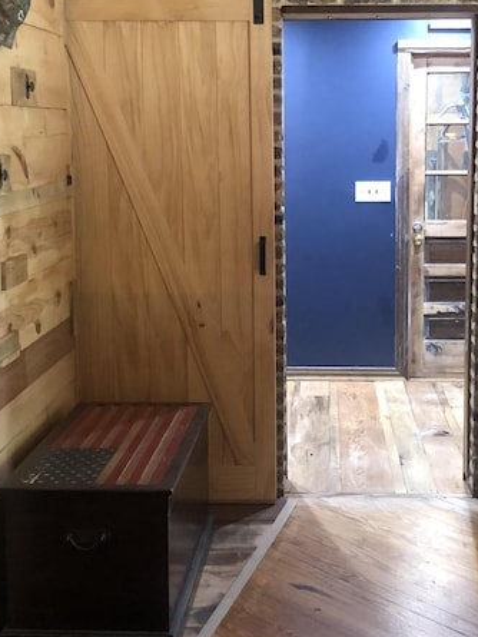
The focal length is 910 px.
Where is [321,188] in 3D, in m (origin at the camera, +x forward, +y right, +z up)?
(5.36, 0.49, 0.77)

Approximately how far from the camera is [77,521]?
2.66 meters

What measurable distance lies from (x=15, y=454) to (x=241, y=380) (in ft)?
3.30

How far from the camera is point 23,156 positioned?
2959mm

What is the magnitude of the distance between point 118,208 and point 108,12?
28.8 inches

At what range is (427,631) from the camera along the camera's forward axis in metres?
2.75

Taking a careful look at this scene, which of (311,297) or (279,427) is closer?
(279,427)

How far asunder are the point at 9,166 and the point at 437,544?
1.96m

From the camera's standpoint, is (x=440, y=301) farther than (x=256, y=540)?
Yes

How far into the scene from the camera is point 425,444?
4.28m

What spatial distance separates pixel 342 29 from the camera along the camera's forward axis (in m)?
5.16

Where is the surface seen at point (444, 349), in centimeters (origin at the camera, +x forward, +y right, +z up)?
(553, 126, -19)

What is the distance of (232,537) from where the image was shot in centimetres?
344

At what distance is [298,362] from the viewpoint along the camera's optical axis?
5.59 meters

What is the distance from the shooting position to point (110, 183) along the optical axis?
3535mm

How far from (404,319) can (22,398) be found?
9.81 ft

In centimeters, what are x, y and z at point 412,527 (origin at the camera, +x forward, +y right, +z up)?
(344, 66, -79)

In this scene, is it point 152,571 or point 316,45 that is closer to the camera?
point 152,571

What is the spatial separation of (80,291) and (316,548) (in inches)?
52.1

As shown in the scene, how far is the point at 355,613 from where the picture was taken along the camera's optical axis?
9.42 feet

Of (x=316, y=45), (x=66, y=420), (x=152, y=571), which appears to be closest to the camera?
(x=152, y=571)

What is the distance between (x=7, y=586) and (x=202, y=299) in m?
1.29

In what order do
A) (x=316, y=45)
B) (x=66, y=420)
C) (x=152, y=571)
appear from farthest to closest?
(x=316, y=45) > (x=66, y=420) > (x=152, y=571)
